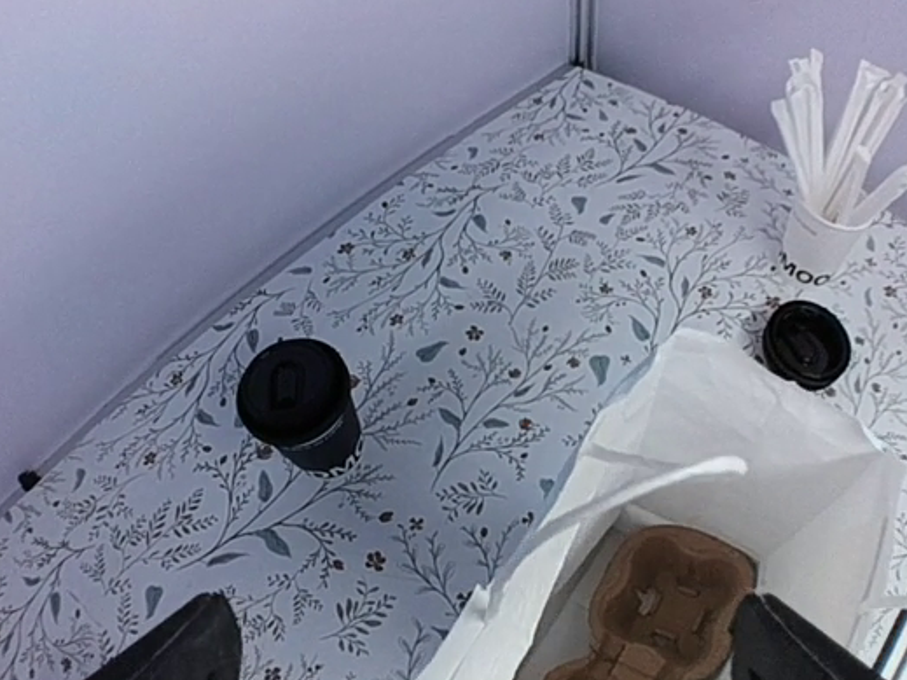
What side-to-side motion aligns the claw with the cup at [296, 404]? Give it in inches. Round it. 5in to the left
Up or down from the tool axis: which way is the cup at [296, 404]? down
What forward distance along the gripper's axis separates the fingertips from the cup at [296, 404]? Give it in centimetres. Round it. 28cm
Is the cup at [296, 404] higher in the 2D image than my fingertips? yes
